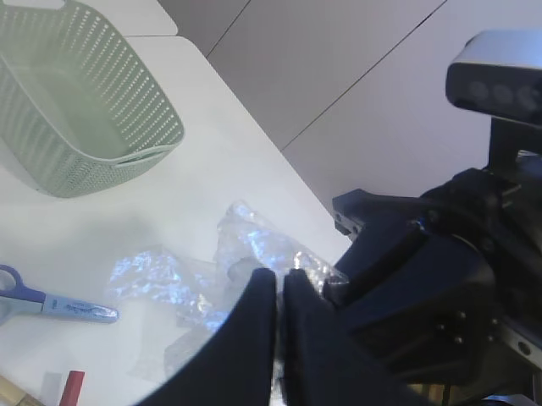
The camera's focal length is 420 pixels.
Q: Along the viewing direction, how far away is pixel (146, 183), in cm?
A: approximately 51.5 cm
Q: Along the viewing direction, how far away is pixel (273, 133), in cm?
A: approximately 130.0 cm
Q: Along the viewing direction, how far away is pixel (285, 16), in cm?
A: approximately 116.7 cm
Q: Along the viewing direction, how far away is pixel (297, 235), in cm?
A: approximately 65.8 cm
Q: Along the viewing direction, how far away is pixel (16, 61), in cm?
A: approximately 47.3 cm
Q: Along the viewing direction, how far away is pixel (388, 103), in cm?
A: approximately 109.3 cm
